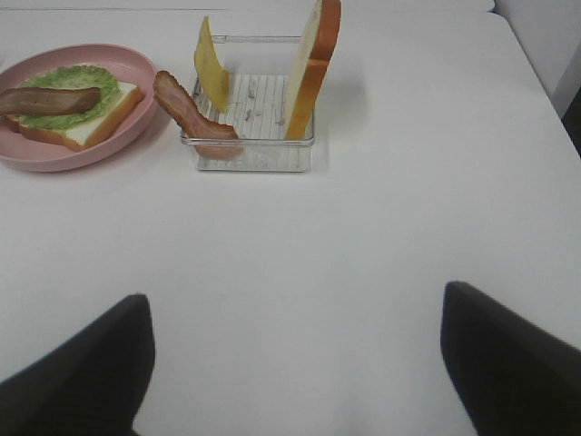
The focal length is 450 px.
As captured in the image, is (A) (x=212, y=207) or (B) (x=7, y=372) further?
(A) (x=212, y=207)

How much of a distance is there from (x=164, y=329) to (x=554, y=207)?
37.4cm

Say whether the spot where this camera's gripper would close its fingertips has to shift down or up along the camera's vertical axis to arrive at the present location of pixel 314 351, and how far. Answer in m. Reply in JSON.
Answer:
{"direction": "down", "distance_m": 0.085}

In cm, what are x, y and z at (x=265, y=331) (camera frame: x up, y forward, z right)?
(-10.5, 36.5, -2.0)

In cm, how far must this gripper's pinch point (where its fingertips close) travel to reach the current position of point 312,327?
25.7

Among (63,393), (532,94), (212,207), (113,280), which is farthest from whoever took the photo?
(532,94)

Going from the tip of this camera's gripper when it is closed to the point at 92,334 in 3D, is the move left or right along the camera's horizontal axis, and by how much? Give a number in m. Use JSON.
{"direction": "left", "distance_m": 0.041}

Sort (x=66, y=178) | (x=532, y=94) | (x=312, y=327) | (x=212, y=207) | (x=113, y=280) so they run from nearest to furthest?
(x=312, y=327) → (x=113, y=280) → (x=212, y=207) → (x=66, y=178) → (x=532, y=94)

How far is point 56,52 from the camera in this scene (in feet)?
1.89

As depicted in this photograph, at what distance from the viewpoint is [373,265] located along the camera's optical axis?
0.40 m

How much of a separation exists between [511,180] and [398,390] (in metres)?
0.25

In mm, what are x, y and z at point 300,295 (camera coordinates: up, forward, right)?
(-80, 384, 8)

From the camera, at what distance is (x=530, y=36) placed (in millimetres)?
589

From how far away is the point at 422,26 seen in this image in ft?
2.12

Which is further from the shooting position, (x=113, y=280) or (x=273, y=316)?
(x=113, y=280)

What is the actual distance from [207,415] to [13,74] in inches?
18.46

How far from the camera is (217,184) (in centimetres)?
46.8

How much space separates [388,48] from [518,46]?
0.563 feet

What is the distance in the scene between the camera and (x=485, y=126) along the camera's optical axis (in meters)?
0.52

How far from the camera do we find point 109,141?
46.5 cm

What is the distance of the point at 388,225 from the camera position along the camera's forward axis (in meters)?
0.43

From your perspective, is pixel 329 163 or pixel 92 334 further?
pixel 329 163

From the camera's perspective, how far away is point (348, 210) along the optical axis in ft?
1.45

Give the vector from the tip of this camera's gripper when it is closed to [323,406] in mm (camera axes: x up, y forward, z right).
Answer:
(-116, 208, 24)

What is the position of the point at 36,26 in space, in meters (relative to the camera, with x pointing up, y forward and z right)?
(0.254, 0.666, -0.369)

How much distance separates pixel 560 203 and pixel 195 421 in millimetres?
382

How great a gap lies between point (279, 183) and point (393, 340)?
19.2 centimetres
